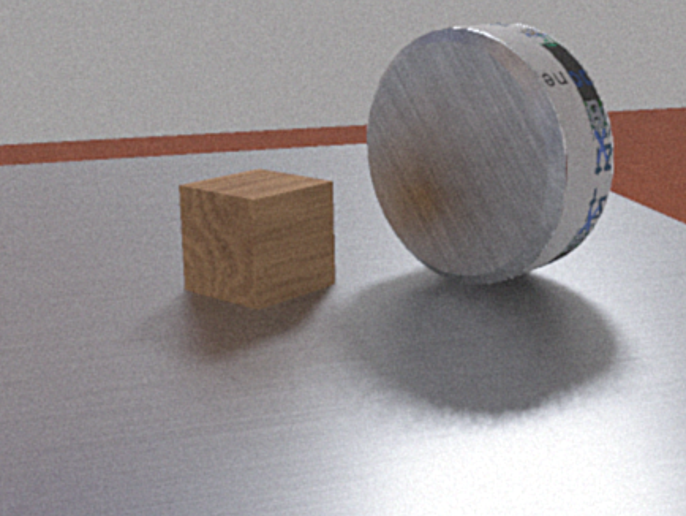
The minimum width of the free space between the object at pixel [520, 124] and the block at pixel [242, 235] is 0.024 metres.
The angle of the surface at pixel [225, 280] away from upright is 0 deg.
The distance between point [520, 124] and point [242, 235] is 0.093 metres.
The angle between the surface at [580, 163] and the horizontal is 88 deg.
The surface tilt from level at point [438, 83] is 90 deg.
